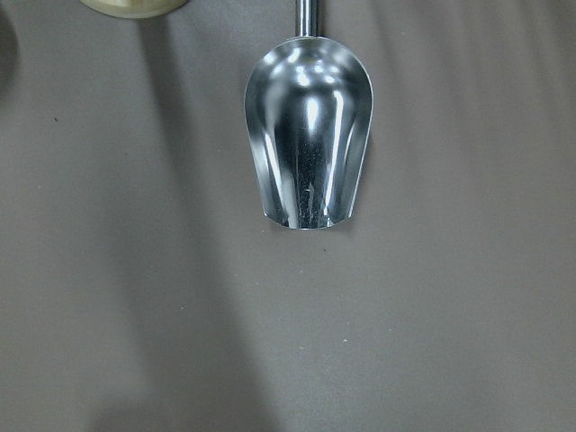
What is the distance between the camera and the spot at pixel (53,211), in centimeters? Approximately 35.1 cm.
Does the metal scoop at pixel (308,135) sit beyond the 10 cm mark from the camera? Yes or no? yes
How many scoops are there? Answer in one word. One
Distance of the spot at pixel (563,330) from the lens, in centimeters? Maybe 35.8 cm.
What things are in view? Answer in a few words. Metal scoop, part of a cream-coloured round object, grey surface
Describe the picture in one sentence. A shiny metal scoop lies on a plain grey surface, with the edge of a cream-coloured rounded object at the top left.
